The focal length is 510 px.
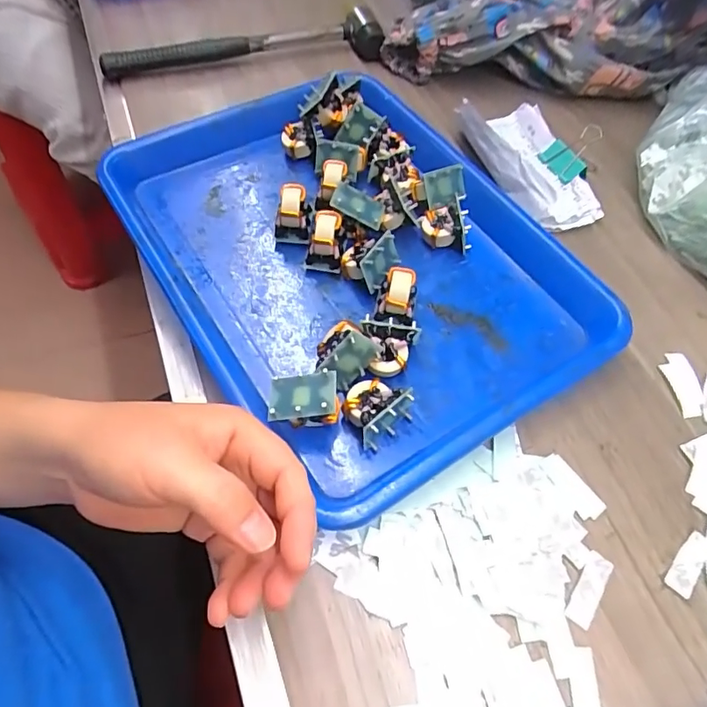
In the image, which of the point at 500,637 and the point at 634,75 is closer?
the point at 500,637

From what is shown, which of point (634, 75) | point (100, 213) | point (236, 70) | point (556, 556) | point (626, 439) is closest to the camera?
point (556, 556)

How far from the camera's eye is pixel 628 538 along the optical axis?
0.287 m

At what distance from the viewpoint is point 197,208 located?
399 mm

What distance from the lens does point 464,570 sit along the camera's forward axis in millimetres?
269

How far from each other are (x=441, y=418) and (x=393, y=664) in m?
0.134

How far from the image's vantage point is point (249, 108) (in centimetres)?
41.8

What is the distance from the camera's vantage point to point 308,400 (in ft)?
0.939

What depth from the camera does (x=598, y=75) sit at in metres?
0.464

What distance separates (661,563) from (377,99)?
1.283 ft

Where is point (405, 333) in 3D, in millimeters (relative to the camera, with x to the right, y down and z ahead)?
(32, -12, 321)

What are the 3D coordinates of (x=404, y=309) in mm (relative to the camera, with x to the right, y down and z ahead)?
(33, -29, 332)

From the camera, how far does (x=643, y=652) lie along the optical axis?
259 millimetres

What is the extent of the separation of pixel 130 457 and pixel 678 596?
28.3 centimetres

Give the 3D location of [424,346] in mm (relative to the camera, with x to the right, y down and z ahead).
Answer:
(48, -4, 346)

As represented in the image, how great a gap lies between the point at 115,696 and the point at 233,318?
232 mm

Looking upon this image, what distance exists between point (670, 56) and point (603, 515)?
17.93 inches

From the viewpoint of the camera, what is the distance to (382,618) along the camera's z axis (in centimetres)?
26.0

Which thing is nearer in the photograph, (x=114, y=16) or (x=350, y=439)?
(x=350, y=439)

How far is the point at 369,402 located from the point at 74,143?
745 mm

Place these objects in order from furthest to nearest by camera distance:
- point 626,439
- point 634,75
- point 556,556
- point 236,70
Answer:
1. point 236,70
2. point 634,75
3. point 626,439
4. point 556,556

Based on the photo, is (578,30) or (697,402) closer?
(697,402)

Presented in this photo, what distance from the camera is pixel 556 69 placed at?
1.558 feet
